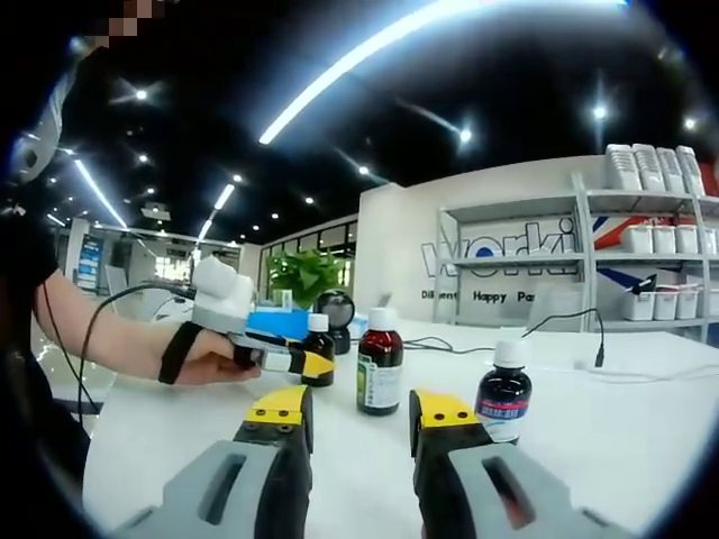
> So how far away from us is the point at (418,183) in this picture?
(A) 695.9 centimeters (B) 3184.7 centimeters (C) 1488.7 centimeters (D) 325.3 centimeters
D
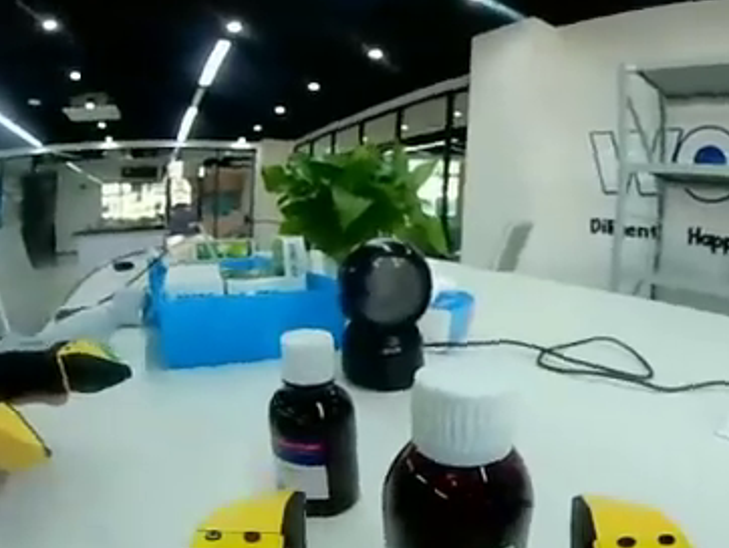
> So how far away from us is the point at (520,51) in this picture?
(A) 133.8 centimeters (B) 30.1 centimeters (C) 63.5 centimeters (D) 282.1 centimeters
D
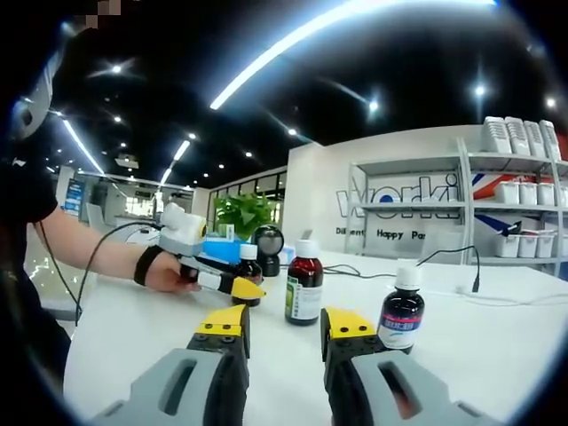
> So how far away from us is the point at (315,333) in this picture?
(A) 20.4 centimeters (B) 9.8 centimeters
A
